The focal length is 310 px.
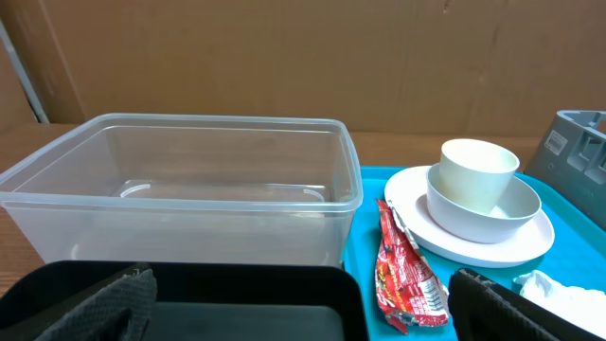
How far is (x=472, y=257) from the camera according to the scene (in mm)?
302

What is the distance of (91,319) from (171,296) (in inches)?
9.03

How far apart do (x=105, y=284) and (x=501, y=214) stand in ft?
1.40

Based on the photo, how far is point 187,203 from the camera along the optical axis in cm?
24.4

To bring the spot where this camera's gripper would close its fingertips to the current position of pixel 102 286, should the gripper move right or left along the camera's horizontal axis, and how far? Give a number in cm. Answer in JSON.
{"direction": "left", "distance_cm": 4.8}

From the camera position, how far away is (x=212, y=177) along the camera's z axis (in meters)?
0.43

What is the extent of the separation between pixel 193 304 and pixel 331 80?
44.3cm

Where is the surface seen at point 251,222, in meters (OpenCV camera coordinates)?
(-0.043, 0.041, 0.254)

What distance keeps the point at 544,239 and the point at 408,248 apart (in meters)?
0.15

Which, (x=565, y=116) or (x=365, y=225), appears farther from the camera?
(x=565, y=116)

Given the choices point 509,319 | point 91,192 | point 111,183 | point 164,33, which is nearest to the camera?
point 509,319

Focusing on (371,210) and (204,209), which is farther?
(371,210)

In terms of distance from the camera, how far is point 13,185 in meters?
0.27

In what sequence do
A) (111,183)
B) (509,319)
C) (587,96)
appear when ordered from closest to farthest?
(509,319) < (111,183) < (587,96)

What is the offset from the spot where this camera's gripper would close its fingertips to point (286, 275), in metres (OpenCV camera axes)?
(-0.014, 0.054, 0.166)

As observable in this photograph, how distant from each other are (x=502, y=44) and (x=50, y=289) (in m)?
0.70

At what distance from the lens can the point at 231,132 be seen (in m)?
0.40

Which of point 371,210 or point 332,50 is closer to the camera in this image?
point 371,210

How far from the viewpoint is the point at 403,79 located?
0.57 m

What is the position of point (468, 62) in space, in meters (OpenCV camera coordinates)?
(0.297, -0.197, 0.551)

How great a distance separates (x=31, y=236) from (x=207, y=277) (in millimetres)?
161

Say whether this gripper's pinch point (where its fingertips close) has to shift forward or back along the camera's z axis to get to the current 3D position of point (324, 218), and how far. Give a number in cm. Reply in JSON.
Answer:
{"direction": "forward", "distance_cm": 15.8}

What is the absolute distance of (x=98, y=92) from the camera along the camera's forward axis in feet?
1.95

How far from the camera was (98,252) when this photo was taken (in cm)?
27.9

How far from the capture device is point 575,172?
40.7cm

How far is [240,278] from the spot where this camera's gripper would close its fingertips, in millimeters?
185

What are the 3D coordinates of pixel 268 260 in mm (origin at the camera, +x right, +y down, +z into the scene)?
(-33, 83, 287)
